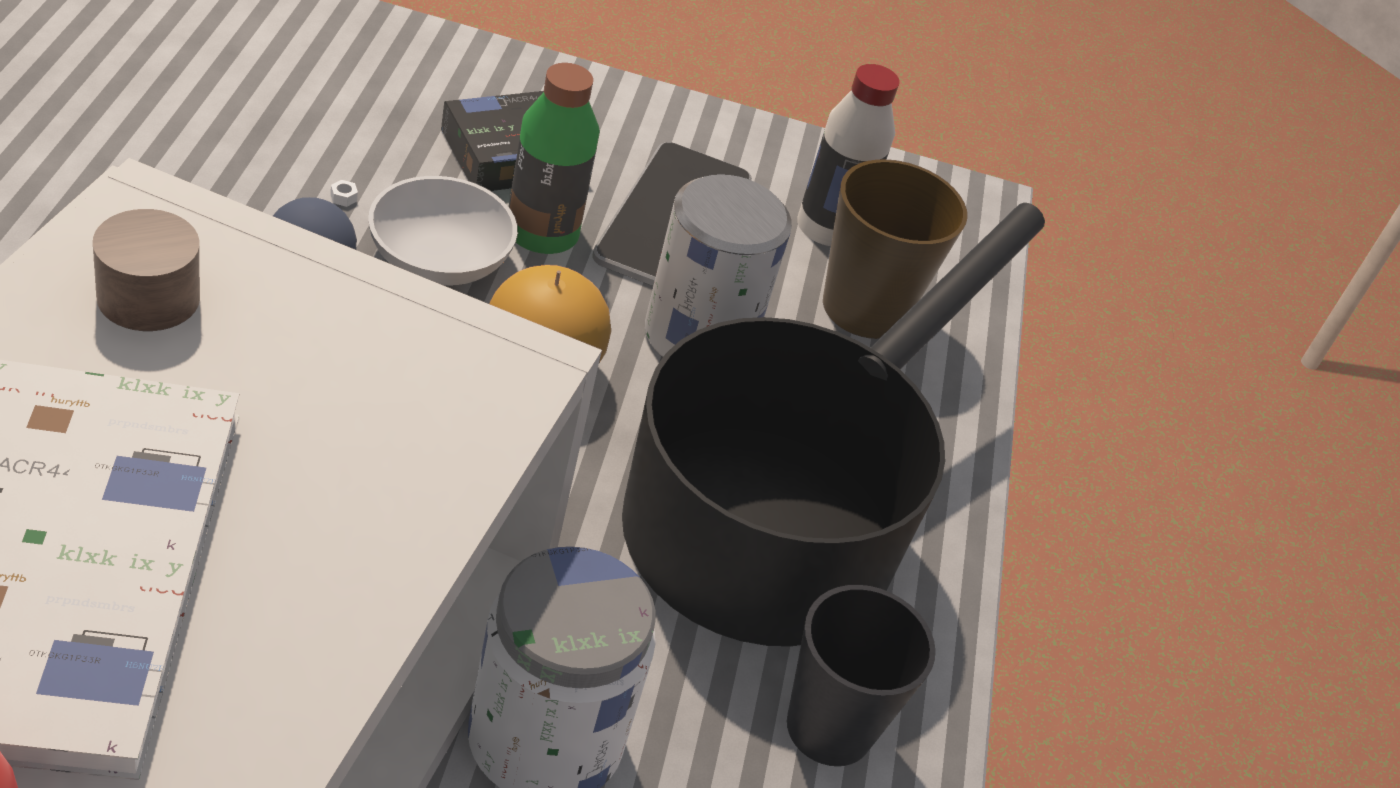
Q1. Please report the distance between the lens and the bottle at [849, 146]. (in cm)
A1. 113.7 centimetres

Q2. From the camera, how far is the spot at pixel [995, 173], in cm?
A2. 288.4 centimetres

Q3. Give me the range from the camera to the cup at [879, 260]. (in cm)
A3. 107.7 centimetres

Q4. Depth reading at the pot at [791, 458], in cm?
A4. 103.6 centimetres

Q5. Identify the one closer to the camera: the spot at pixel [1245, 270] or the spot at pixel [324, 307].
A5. The spot at pixel [324, 307]

